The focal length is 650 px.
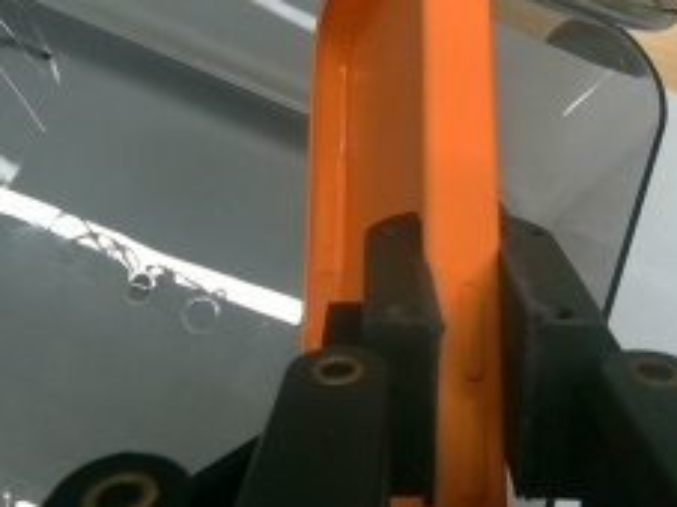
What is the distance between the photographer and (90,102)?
0.24m

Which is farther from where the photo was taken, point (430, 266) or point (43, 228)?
point (43, 228)

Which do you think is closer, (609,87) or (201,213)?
(201,213)

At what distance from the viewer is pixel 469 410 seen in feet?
0.28

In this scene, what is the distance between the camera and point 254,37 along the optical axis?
0.25 metres

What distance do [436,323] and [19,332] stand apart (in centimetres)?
17.9

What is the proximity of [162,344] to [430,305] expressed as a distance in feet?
0.50

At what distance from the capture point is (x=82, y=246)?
223 mm

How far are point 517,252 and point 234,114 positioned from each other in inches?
6.70

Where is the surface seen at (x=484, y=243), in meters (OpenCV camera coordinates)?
(0.021, -0.001, 0.090)

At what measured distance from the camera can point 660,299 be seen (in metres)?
0.23

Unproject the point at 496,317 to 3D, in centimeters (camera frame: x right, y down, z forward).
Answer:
(2.2, 0.9, 8.7)

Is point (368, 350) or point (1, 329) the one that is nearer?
point (368, 350)

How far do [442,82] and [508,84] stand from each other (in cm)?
16.6

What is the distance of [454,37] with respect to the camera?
0.315 ft

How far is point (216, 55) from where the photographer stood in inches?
9.67

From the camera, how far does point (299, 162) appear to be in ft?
0.77
